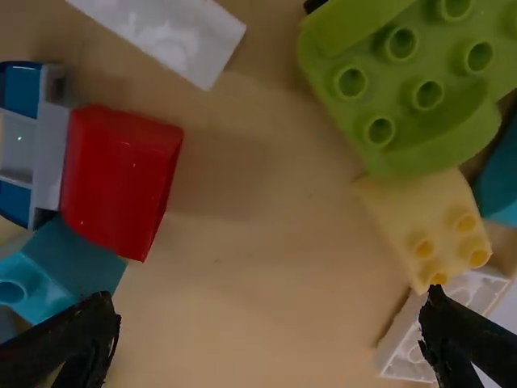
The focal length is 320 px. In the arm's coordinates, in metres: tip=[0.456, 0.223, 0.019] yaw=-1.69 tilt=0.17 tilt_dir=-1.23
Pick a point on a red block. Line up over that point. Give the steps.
Red block: pixel (122, 179)
Where the gripper would land: (253, 250)
Error right in the picture ≈ -0.036 m
Error up in the picture ≈ 0.042 m
Picture right, in the arm's axes = (cos(yaw), sin(yaw)) = (cos(-1.69), sin(-1.69)) = (-0.119, -0.993)
Picture up, in the arm's axes = (-sin(yaw), cos(yaw)) = (0.993, -0.119)
Move = error right × picture right + error up × picture up = -0.036 × (-0.119, -0.993) + 0.042 × (0.993, -0.119) = (0.046, 0.031) m
New position = tip + move = (0.456, 0.223) + (0.046, 0.031) = (0.502, 0.254) m
Distance to move = √(0.046² + 0.031²) = 0.055 m
Lined up before moving (within 0.02 m)? 0.055 ≥ 0.02, so no
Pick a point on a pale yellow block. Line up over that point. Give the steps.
Pale yellow block: pixel (432, 222)
Where the gripper would land: (253, 250)
Error right in the picture ≈ 0.060 m
Error up in the picture ≈ 0.018 m
Picture right, in the arm's axes = (cos(yaw), sin(yaw)) = (cos(-1.69), sin(-1.69)) = (-0.119, -0.993)
Picture up, in the arm's axes = (-sin(yaw), cos(yaw)) = (0.993, -0.119)
Move = error right × picture right + error up × picture up = 0.060 × (-0.119, -0.993) + 0.018 × (0.993, -0.119) = (0.011, -0.062) m
New position = tip + move = (0.456, 0.223) + (0.011, -0.062) = (0.467, 0.161) m
Distance to move = √(0.011² + (-0.062)²) = 0.063 m
Lined up before moving (within 0.02 m)? 0.063 ≥ 0.02, so no
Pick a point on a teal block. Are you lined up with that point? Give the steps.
Teal block: pixel (65, 267)
Where the gripper would land: (253, 250)
Error right in the picture ≈ -0.059 m
Error up in the picture ≈ 0.013 m (as if seen from straight overhead; perspective puts the point's pixel below the landing spot)
Picture right, in the arm's axes = (cos(yaw), sin(yaw)) = (cos(-1.69), sin(-1.69)) = (-0.119, -0.993)
Picture up, in the arm's axes = (-sin(yaw), cos(yaw)) = (0.993, -0.119)
Move = error right × picture right + error up × picture up = -0.059 × (-0.119, -0.993) + 0.013 × (0.993, -0.119) = (0.020, 0.057) m
New position = tip + move = (0.456, 0.223) + (0.020, 0.057) = (0.476, 0.280) m
Distance to move = √(0.020² + 0.057²) = 0.060 m
Lined up (within 0.02 m)? 0.060 ≥ 0.02, so no
